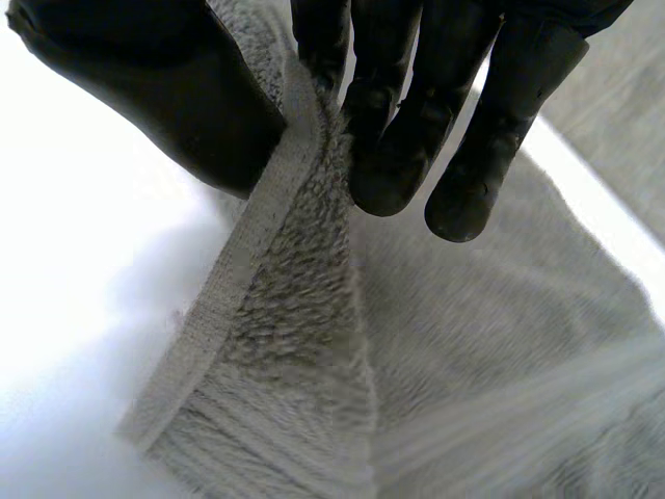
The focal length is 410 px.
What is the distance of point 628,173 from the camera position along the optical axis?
1.704 ft

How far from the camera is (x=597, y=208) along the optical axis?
1.564ft

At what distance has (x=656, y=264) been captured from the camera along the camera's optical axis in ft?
1.495

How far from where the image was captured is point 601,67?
53.2 centimetres

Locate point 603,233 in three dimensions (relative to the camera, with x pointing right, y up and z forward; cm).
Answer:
(29.4, 1.4, 43.5)

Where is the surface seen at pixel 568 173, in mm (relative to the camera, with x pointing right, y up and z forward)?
(296, 90, 501)

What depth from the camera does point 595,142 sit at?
1.786 feet

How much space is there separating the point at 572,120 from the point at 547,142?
74 mm

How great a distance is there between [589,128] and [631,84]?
0.065m

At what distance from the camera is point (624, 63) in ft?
1.683

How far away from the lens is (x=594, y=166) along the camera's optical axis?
0.548 metres

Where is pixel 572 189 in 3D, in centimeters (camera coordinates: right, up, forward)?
(28.2, 6.5, 47.1)

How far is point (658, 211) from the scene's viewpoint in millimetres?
499

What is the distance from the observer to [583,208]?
45.3 cm
